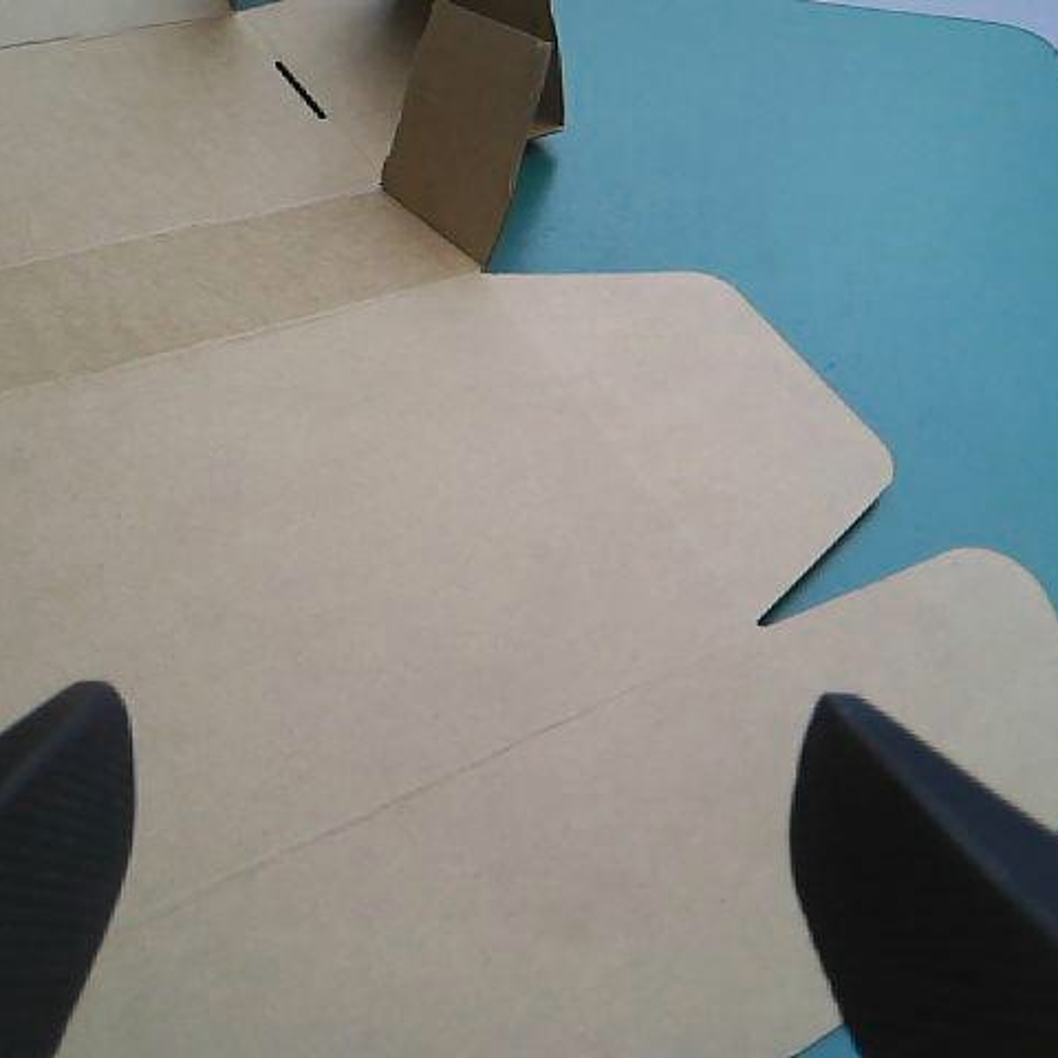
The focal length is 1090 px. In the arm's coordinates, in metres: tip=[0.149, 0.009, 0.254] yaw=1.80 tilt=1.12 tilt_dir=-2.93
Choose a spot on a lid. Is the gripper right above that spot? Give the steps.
Lid: at (413, 508)
Spot straight below the gripper: below the picture
Error right in the picture ≈ -0.006 m
Error up in the picture ≈ 0.188 m
Picture right, in the arm's axes = (cos(yaw), sin(yaw)) = (cos(1.80), sin(1.80)) = (-0.227, 0.974)
Picture up, in the arm's axes = (-sin(yaw), cos(yaw)) = (-0.974, -0.227)
Move = error right × picture right + error up × picture up = -0.006 × (-0.227, 0.974) + 0.188 × (-0.974, -0.227) = (-0.182, -0.049) m
Target = tip + move = (0.149, 0.009) + (-0.182, -0.049) = (-0.033, -0.040) m
Distance to move = √((-0.182)² + (-0.049)²) = 0.188 m
Lined up (within 0.02 m)? 0.188 ≥ 0.02, so no
